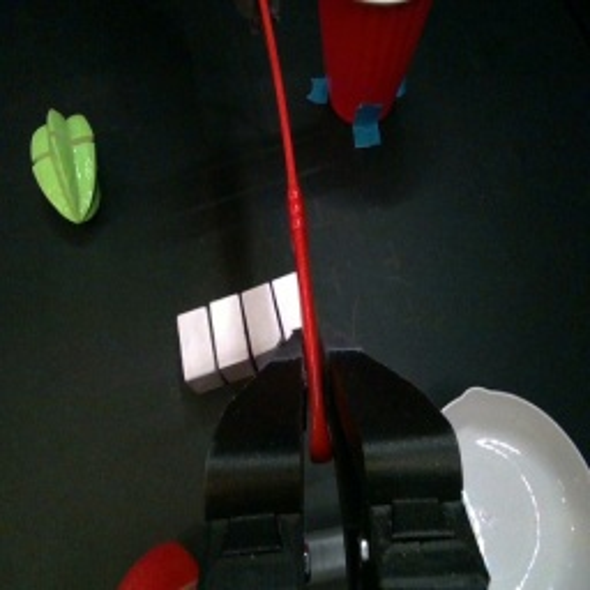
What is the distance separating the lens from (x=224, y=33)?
0.390m

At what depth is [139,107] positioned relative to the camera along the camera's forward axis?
1.188ft

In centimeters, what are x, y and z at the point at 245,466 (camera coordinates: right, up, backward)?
(-1.0, -2.6, -7.2)

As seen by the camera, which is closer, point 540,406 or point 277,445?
point 277,445

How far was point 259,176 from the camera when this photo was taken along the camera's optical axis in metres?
0.331

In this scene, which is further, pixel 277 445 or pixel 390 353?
pixel 390 353

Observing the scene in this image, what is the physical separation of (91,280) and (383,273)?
24.3 cm

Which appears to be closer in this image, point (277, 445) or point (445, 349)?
point (277, 445)

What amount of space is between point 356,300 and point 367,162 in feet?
0.342

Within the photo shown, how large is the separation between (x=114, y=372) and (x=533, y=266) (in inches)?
13.40

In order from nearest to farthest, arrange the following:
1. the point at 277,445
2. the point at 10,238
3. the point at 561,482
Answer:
the point at 277,445 < the point at 561,482 < the point at 10,238

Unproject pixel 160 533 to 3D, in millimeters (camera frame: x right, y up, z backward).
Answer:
(-92, -122, -243)

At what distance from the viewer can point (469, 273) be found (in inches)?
11.45

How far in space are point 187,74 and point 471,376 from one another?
13.44 inches

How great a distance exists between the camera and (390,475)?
0.072 meters

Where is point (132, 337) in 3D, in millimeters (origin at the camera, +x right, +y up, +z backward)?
(-130, -26, -285)

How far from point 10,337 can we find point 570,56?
1.836ft

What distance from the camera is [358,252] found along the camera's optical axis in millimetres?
299

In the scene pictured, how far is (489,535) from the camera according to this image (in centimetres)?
23.6

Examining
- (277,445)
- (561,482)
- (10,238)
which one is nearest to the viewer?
(277,445)

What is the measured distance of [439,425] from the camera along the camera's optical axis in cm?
7.8

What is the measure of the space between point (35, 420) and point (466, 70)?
44.9cm

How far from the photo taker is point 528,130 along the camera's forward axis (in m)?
0.339
